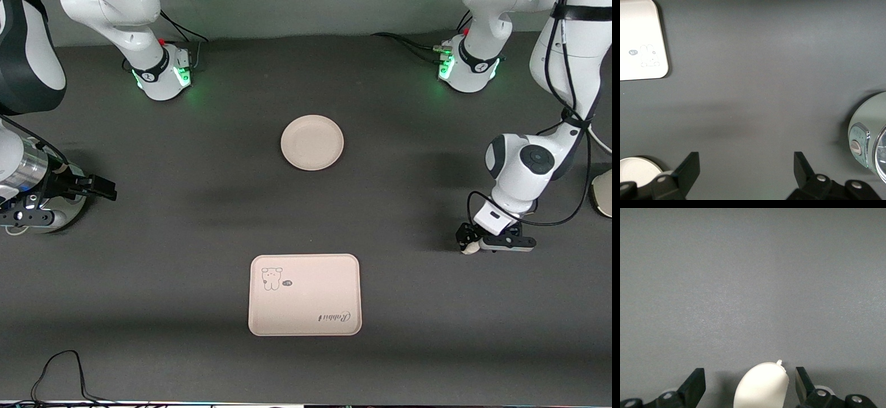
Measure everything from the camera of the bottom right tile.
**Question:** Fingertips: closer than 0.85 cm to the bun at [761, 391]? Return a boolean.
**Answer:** False

